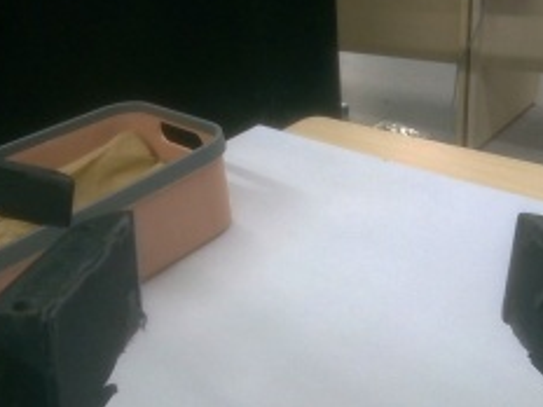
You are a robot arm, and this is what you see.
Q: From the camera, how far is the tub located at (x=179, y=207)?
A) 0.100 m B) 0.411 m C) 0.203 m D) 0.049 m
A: B
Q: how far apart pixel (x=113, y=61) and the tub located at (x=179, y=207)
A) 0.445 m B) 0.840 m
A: B
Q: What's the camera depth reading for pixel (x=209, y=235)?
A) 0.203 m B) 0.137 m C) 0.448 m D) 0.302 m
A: C
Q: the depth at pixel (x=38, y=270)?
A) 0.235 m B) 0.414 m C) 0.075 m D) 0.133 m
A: C
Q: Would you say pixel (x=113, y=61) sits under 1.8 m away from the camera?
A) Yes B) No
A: A
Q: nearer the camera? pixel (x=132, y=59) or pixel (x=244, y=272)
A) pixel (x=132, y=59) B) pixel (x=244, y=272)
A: B
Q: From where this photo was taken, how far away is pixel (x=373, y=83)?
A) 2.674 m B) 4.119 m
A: A
